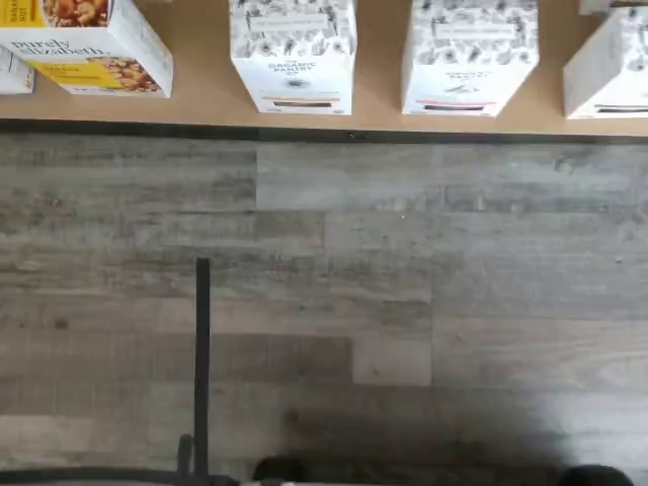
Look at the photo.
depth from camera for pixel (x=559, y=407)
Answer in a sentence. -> The distance between the camera and pixel (x=559, y=407) comes out to 81.4 cm.
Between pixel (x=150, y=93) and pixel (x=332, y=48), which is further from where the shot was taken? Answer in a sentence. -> Of the two, pixel (x=332, y=48) and pixel (x=150, y=93), the farther is pixel (x=150, y=93).
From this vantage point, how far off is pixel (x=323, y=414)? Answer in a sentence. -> From the viewpoint of this photo, pixel (x=323, y=414) is 82.9 cm away.
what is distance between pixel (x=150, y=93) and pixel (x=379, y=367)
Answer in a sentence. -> As the crow flies, pixel (x=150, y=93) to pixel (x=379, y=367) is 46.6 cm.
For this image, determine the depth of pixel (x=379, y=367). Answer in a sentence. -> The photo places pixel (x=379, y=367) at a depth of 83.0 cm.
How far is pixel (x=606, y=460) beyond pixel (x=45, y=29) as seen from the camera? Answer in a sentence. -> The camera's distance to pixel (x=606, y=460) is greater than its distance to pixel (x=45, y=29) by 20.5 cm.
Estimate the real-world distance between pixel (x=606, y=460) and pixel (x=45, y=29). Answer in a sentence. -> The 3D distance between pixel (x=606, y=460) and pixel (x=45, y=29) comes to 83.3 cm.
